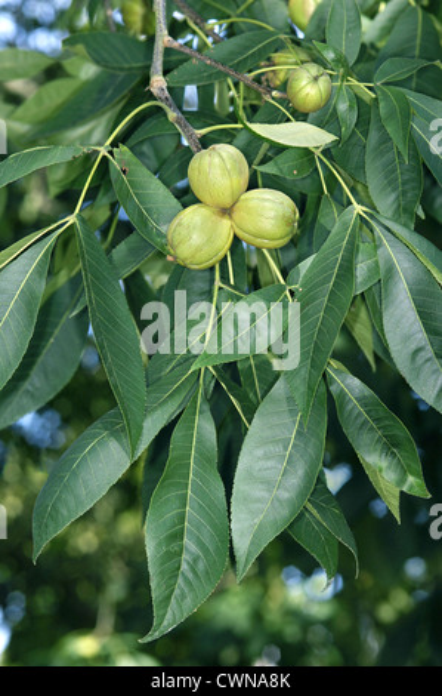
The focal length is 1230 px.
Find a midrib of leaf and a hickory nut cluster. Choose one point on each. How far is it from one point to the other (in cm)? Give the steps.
Midrib of leaf: at (188, 504), depth ≈ 69.0 cm
Hickory nut cluster: at (228, 211), depth ≈ 73.4 cm
Gap in the image plane ≈ 17.0 cm
Depth gap = 73.4 − 69.0 = 4.4 cm
Straight-line distance = √(gap in the image plane² + depth gap²) = √(17.0² + 4.4²) = 17.6 cm
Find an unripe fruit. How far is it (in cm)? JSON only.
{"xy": [265, 218], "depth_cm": 71.6}
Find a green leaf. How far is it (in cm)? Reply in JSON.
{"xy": [188, 523], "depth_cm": 68.3}
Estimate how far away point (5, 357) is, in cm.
68.7
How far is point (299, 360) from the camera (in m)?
0.669
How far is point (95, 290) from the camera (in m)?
0.697
